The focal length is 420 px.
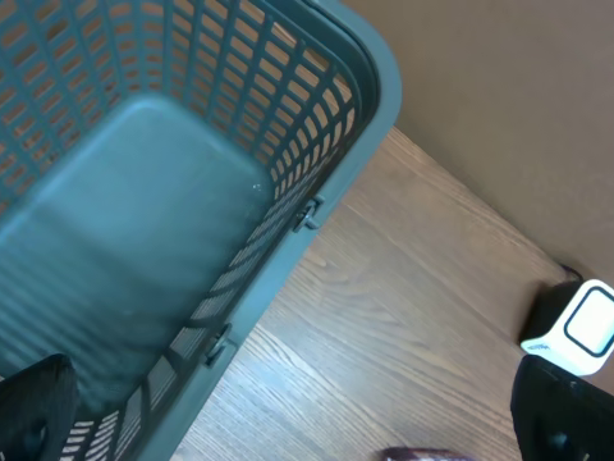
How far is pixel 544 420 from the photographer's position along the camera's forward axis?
80mm

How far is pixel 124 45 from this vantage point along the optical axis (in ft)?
1.425

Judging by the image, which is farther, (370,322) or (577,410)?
(370,322)

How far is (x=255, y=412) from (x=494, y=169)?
48.5 cm

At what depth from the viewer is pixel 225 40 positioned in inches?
15.73

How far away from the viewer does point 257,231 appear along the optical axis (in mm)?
479

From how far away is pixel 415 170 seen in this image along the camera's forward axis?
66.1cm

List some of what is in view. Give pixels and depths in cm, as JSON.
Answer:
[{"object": "basket", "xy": [170, 192], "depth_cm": 50.9}]

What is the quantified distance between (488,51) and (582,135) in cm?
15.4

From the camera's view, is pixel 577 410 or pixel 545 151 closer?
pixel 577 410

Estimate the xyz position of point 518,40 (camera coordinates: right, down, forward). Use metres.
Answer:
(0.241, -0.217, 0.483)

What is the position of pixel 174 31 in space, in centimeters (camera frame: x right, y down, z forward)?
(-13.9, -20.8, 42.8)

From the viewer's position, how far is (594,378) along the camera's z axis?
2.141 feet

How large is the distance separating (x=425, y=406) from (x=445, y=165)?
36.6cm

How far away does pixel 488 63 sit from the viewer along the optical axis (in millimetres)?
524

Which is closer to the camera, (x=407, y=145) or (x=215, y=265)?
(x=215, y=265)

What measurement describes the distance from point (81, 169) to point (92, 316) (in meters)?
0.175

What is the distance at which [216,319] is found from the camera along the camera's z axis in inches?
10.87
